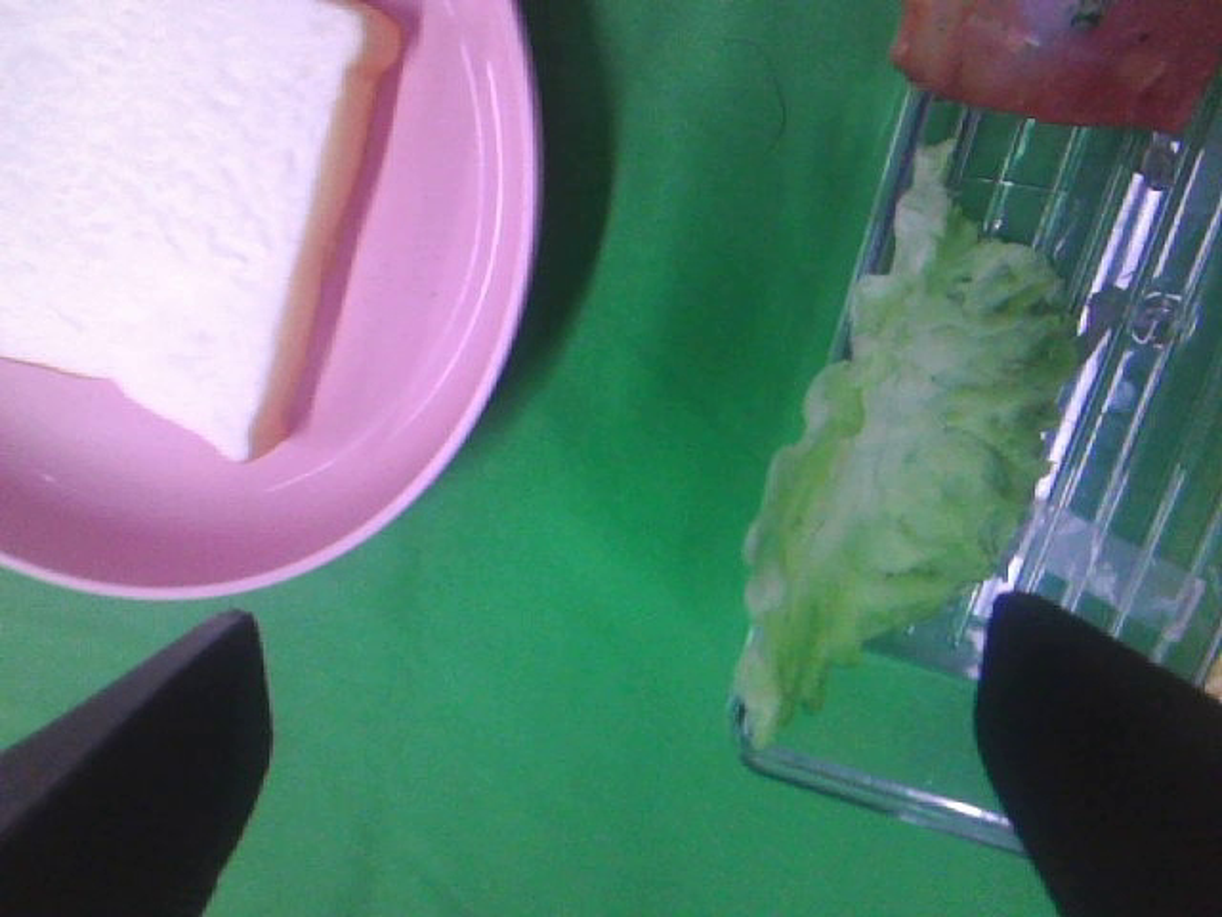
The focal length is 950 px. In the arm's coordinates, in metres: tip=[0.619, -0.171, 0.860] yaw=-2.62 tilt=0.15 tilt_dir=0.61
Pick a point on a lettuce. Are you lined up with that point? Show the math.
Lettuce: pixel (898, 501)
Where the gripper would land: (675, 378)
Error right in the picture ≈ 0.053 m
Error up in the picture ≈ -0.024 m
Picture right, in the arm's axes = (cos(yaw), sin(yaw)) = (cos(-2.62), sin(-2.62)) = (-0.867, -0.498)
Picture up, in the arm's axes = (-sin(yaw), cos(yaw)) = (0.498, -0.867)
Move = error right × picture right + error up × picture up = 0.053 × (-0.867, -0.498) + (-0.024) × (0.498, -0.867) = (-0.058, -0.006) m
New position = tip + move = (0.619, -0.171) + (-0.058, -0.006) = (0.561, -0.177) m
Distance to move = √((-0.058)² + (-0.006)²) = 0.058 m
Lined up (within 0.02 m)? 0.058 ≥ 0.02, so no
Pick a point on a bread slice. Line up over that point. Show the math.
Bread slice: pixel (184, 134)
Where the gripper would land: (675, 378)
Error right in the picture ≈ -0.108 m
Error up in the picture ≈ 0.054 m
Picture right, in the arm's axes = (cos(yaw), sin(yaw)) = (cos(-2.62), sin(-2.62)) = (-0.867, -0.498)
Picture up, in the arm's axes = (-sin(yaw), cos(yaw)) = (0.498, -0.867)
Move = error right × picture right + error up × picture up = -0.108 × (-0.867, -0.498) + 0.054 × (0.498, -0.867) = (0.121, 0.007) m
New position = tip + move = (0.619, -0.171) + (0.121, 0.007) = (0.740, -0.164) m
Distance to move = √(0.121² + 0.007²) = 0.121 m
Lined up to begin with (within 0.02 m)? 0.121 ≥ 0.02, so no
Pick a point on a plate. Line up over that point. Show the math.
Plate: pixel (121, 505)
Where the gripper would land: (675, 378)
Error right in the picture ≈ -0.141 m
Error up in the picture ≈ -0.039 m
Picture right, in the arm's axes = (cos(yaw), sin(yaw)) = (cos(-2.62), sin(-2.62)) = (-0.867, -0.498)
Picture up, in the arm's axes = (-sin(yaw), cos(yaw)) = (0.498, -0.867)
Move = error right × picture right + error up × picture up = -0.141 × (-0.867, -0.498) + (-0.039) × (0.498, -0.867) = (0.103, 0.104) m
New position = tip + move = (0.619, -0.171) + (0.103, 0.104) = (0.722, -0.067) m
Distance to move = √(0.103² + 0.104²) = 0.146 m
Lined up to begin with (within 0.02 m)? 0.146 ≥ 0.02, so no
